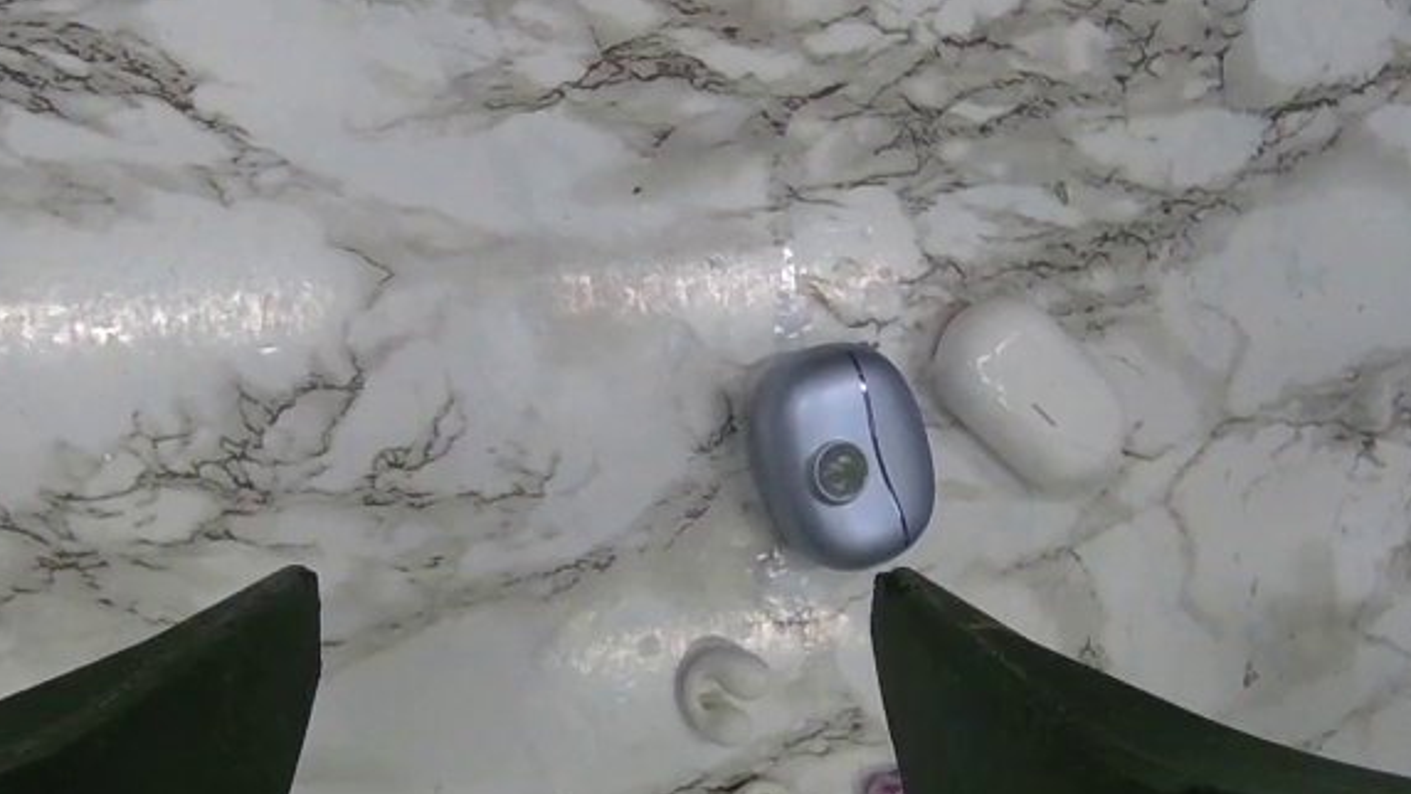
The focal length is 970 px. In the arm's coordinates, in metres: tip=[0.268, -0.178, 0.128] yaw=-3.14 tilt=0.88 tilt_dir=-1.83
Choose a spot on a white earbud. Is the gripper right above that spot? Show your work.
White earbud: pixel (716, 674)
Spot straight below the gripper: (489, 522)
Error right in the image ≈ 0.064 m
Error up in the image ≈ -0.045 m
Image right, in the arm's axes = (cos(yaw), sin(yaw)) = (cos(-3.14), sin(-3.14)) = (-1.000, -0.002)
Image up, in the arm's axes = (-sin(yaw), cos(yaw)) = (0.002, -1.000)
Move = error right * image right + error up * image up = 0.064 * (-1.000, -0.002) + (-0.045) * (0.002, -1.000) = (-0.064, 0.045) m
Goal = tip + move = (0.268, -0.178) + (-0.064, 0.045) = (0.204, -0.133) m
Length of the move = sqrt((-0.064)^2 + 0.045^2) = 0.078 m
Lined up (within 0.02 m)? 0.078 >= 0.02, so no
